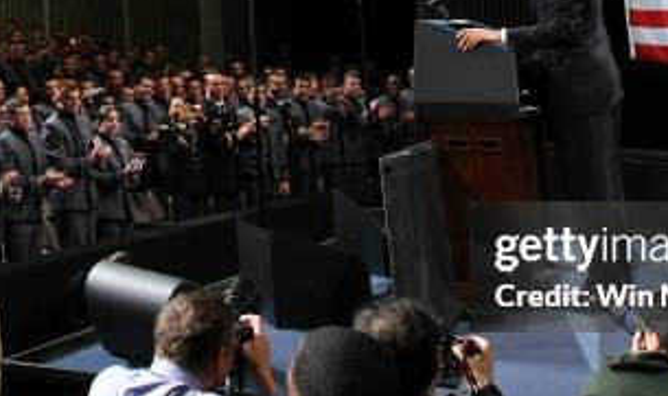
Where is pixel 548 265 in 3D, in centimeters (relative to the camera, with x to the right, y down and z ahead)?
(69, 22, 357)

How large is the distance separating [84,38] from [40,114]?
723 cm

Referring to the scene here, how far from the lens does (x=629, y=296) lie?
3377mm

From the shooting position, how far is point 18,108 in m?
7.65

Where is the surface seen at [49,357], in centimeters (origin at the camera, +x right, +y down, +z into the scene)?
(-101, 56, 395)

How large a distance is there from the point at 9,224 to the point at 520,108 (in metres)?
4.81

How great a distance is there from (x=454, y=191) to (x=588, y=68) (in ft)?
1.88

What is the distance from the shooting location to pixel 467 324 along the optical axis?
3.63m

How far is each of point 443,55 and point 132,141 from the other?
4.90 meters

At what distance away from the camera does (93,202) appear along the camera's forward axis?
25.5 feet

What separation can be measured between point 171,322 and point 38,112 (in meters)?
7.30

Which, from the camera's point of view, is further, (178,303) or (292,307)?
(292,307)

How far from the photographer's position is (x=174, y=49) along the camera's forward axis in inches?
632

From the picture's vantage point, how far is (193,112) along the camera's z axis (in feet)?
27.1

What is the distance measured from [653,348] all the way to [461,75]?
139 cm

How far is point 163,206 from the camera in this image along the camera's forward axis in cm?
884

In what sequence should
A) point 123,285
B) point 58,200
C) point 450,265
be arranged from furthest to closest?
point 58,200
point 450,265
point 123,285

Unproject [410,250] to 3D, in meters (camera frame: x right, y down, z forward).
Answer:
(0.23, 0.16, 3.35)

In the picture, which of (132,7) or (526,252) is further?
(132,7)

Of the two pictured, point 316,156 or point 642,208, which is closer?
point 642,208

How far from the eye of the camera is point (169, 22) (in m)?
16.1

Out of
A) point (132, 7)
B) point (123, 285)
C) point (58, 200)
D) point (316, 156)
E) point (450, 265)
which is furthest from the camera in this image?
point (132, 7)

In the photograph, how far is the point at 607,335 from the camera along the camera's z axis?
3.42 meters
